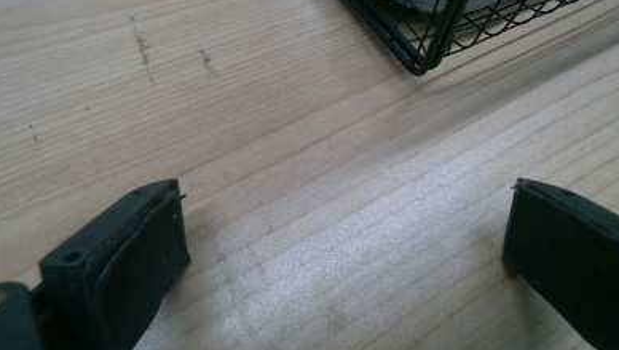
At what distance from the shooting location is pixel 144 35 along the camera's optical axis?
0.447 ft

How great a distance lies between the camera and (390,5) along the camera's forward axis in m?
0.142

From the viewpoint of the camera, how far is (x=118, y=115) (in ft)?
0.389

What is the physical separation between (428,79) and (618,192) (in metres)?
0.068

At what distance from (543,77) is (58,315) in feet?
0.511

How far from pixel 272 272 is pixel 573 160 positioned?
0.332 feet

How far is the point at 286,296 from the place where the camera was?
0.092 m

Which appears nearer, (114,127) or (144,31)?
(114,127)

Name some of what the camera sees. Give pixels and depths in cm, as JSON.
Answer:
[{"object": "basket", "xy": [423, 55], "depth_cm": 11.4}]

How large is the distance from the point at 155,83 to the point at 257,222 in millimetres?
67

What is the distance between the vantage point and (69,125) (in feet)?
0.383

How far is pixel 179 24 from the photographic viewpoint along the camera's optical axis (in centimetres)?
13.9

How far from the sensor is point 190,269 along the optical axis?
9.6cm

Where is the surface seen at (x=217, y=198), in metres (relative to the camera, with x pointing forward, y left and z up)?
(0.105, 0.028, -0.007)

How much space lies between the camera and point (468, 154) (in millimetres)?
112

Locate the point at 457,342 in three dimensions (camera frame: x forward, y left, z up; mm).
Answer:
(87, -37, -42)

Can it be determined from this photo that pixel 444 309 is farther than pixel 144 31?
No
